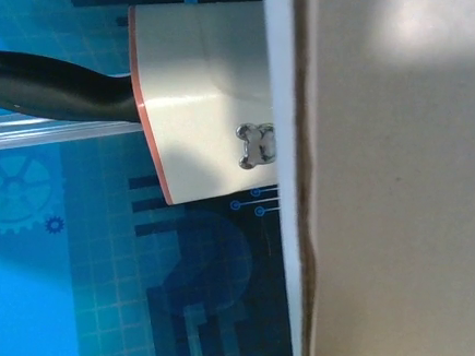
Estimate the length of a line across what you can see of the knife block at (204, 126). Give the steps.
Physical size: about 15.2 cm
Edges: (194, 4), (210, 197)
Size in the image = sqrt((210 - 194)^2 + (197 - 4)^2) = 194 px
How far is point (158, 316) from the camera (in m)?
0.675
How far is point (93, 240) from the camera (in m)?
0.693
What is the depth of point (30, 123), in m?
0.700
